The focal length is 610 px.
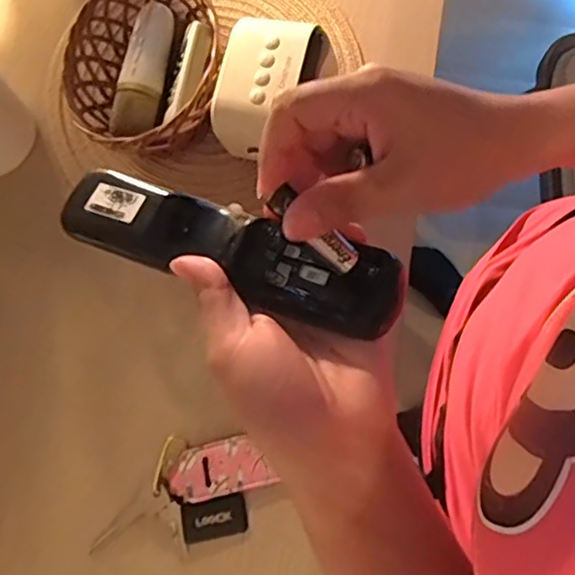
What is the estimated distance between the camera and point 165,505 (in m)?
0.526

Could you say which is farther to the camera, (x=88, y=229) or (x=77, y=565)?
(x=77, y=565)

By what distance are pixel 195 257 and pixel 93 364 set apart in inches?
12.15

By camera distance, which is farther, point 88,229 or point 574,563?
point 88,229

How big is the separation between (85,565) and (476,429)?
0.349 metres

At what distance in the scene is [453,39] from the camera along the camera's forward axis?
127.1 centimetres

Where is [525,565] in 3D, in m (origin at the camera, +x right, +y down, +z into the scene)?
(0.083, 0.095, 0.214)

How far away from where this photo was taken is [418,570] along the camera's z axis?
27.3cm

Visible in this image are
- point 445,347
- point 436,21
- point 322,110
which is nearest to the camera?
point 322,110

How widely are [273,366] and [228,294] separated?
0.041 m

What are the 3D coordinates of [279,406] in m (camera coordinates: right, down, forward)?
(-0.001, 0.047, 0.263)

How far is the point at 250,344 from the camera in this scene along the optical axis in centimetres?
26.7

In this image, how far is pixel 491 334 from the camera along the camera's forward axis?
1.166ft

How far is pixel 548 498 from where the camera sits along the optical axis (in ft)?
0.694

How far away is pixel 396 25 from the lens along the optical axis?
56.5 centimetres

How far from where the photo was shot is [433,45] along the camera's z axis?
1.758ft

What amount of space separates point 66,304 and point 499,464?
0.433m

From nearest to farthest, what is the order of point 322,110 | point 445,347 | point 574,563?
point 574,563 → point 322,110 → point 445,347

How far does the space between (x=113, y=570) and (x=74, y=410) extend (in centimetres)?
12.8

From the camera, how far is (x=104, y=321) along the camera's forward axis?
0.571 m

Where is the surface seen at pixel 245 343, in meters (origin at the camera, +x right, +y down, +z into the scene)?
(-0.015, 0.022, 0.267)

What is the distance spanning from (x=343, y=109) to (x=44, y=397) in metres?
0.423

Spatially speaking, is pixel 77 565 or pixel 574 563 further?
pixel 77 565
